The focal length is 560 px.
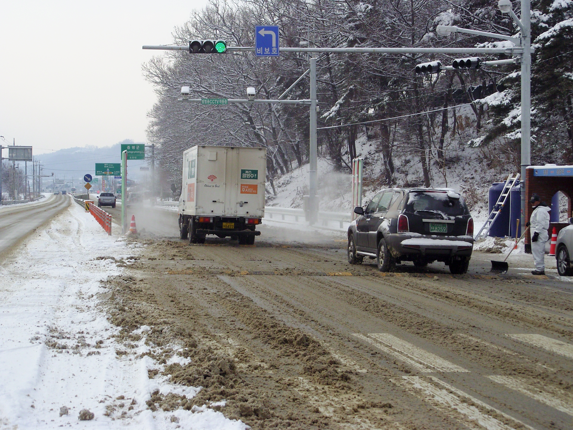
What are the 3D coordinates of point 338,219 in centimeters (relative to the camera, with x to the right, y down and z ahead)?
(240, 23, 2569)

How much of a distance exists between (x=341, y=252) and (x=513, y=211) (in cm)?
671

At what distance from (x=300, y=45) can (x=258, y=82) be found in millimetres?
11758

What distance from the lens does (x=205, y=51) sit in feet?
49.3

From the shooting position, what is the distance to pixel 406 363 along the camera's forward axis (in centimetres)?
530

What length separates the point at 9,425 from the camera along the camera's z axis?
12.2 feet

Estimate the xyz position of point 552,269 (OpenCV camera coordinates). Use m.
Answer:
(6.29, 1.30, 13.16)

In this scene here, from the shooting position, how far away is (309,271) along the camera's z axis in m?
12.1

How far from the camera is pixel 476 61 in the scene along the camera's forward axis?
15.6 m

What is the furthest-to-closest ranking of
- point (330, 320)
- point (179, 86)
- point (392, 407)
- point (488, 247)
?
1. point (179, 86)
2. point (488, 247)
3. point (330, 320)
4. point (392, 407)

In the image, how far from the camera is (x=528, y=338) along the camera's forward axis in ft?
20.9

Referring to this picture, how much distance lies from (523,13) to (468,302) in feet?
37.3

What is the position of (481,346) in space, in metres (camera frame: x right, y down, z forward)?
(2.10, 1.41, 5.97)

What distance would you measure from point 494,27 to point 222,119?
2143 cm

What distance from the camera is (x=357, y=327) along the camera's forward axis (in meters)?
6.80

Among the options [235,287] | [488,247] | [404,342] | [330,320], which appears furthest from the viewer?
[488,247]

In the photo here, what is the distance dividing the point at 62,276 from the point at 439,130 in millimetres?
33685

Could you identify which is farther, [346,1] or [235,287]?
[346,1]

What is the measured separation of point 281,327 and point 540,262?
7.68m

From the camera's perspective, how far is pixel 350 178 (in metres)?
41.7

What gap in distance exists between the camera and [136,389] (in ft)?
14.7

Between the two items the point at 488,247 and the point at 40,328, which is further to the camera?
the point at 488,247

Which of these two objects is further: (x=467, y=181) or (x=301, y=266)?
(x=467, y=181)
